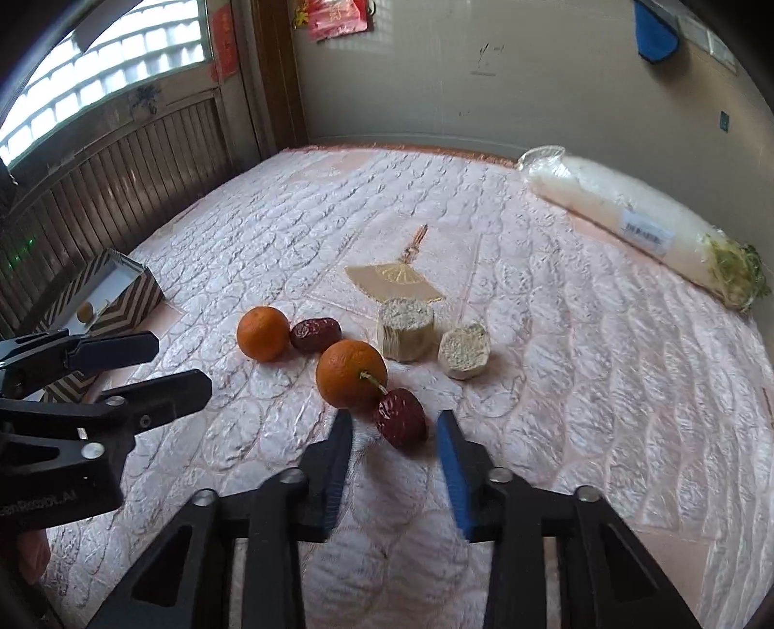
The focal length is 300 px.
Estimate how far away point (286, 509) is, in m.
0.063
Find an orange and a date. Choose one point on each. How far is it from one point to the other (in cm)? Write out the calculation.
Orange: at (350, 372), depth ~ 12.5 cm
Date: at (401, 424), depth ~ 12.1 cm
Difference across the image ~ 3.0 cm
Depth difference = 12.5 - 12.1 = 0.4 cm
Straight-line distance = sqrt(difference across the image**2 + depth difference**2) = sqrt(3.0**2 + 0.4**2) = 3.0 cm
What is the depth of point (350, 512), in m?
0.110
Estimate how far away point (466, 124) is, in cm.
49.8
